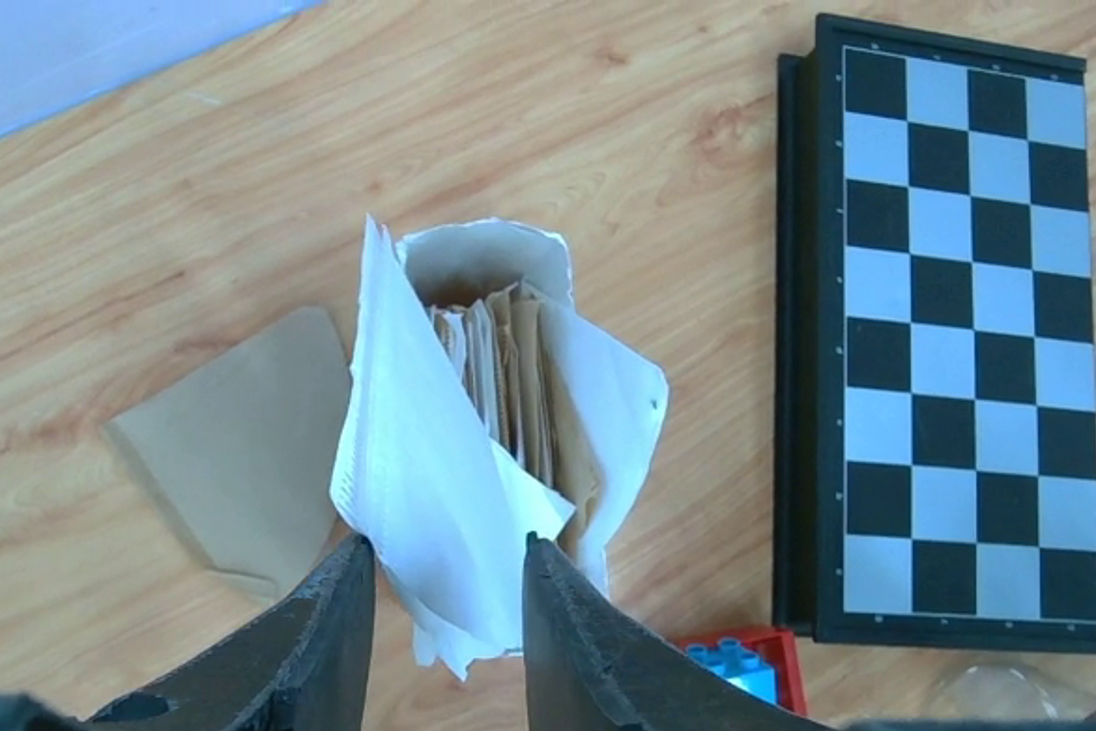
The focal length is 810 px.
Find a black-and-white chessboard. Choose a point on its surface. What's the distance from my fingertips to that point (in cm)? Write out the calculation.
Where the fingertips would meet: pixel (448, 551), depth ≈ 14.9 cm
Black-and-white chessboard: pixel (939, 494), depth ≈ 39.2 cm
Ahead = object depth − fingertip depth = 39.2 − 14.9 = 24.3 cm
Right of the fingertips ≈ 23.7 cm
Down from the fingertips ≈ 0.1 cm
Total distance = √(ahead² + right² + down²) = √(24.3² + 23.7² + 0.1²) = 33.9 cm
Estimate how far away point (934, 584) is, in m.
0.386
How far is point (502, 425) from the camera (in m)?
0.277
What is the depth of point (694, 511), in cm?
41.1
